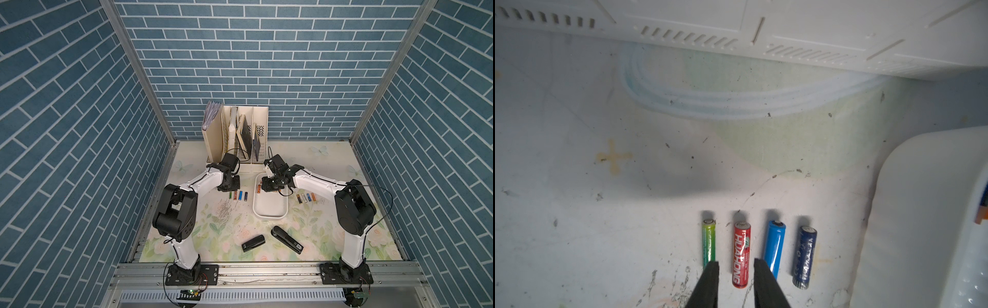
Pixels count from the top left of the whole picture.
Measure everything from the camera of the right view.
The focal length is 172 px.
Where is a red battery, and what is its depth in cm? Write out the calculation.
Position in the image: (741, 248)
Opposite edges: (740, 288), (742, 222)
Span in pixels = √((742 − 740)² + (288 − 222)²) = 66 px
Actual span ≈ 5.0 cm
Depth = focal length × actual span / span in pixels = 172 × 5.0 / 66 = 13.0 cm
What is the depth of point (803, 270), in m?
0.143
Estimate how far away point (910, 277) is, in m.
0.109
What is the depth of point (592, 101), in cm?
11.8
